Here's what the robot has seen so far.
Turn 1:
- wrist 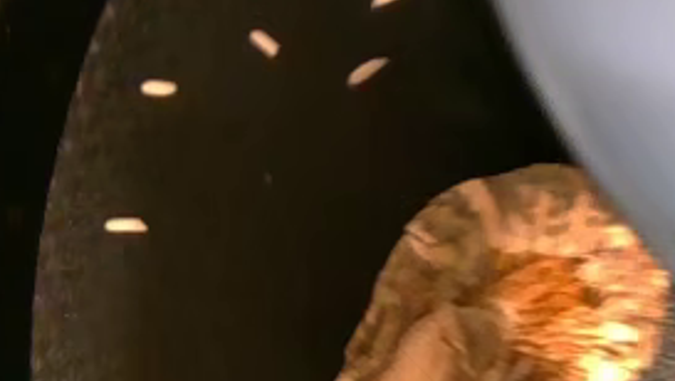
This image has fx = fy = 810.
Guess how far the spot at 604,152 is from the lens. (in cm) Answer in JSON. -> {"answer_cm": 8.9}
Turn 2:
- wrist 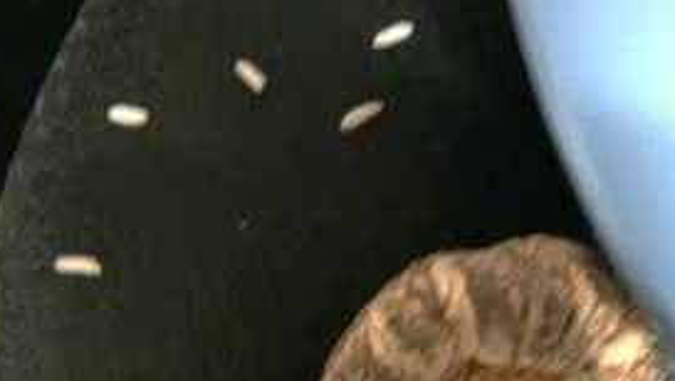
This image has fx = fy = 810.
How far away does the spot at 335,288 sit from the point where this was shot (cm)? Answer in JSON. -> {"answer_cm": 12.9}
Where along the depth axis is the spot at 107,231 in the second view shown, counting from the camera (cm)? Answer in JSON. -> {"answer_cm": 13.2}
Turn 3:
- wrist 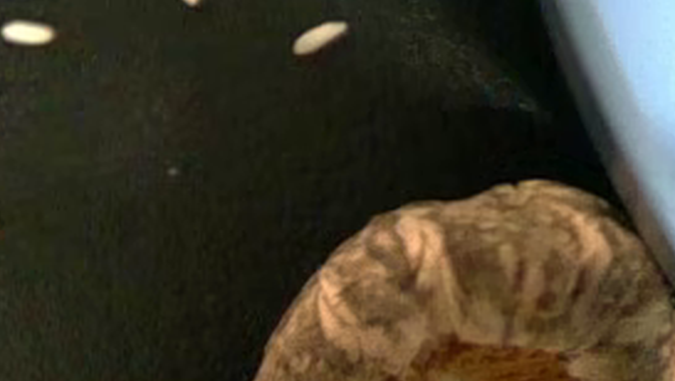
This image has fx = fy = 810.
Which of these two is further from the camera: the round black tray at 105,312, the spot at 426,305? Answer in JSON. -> {"answer": "round black tray at 105,312"}
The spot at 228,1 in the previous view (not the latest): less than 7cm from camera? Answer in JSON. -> {"answer": false}
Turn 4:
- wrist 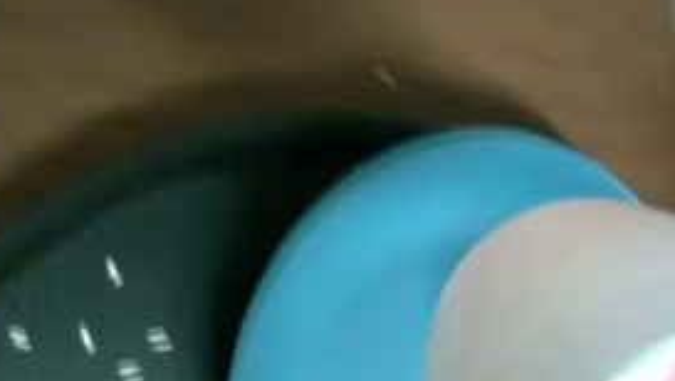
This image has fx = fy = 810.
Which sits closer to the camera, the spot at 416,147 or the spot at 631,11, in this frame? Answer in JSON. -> {"answer": "spot at 416,147"}
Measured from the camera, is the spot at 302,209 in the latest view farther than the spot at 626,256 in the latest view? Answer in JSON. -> {"answer": true}
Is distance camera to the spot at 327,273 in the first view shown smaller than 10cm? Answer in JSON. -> {"answer": false}
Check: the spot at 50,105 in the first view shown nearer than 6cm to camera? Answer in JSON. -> {"answer": false}
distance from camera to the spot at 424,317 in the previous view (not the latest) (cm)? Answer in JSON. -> {"answer_cm": 8.3}
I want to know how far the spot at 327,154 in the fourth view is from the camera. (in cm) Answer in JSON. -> {"answer_cm": 30.9}
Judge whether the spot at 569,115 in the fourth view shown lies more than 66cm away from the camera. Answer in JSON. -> {"answer": false}
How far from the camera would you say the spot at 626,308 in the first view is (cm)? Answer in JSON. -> {"answer_cm": 11.3}
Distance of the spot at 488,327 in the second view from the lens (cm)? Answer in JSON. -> {"answer_cm": 10.4}
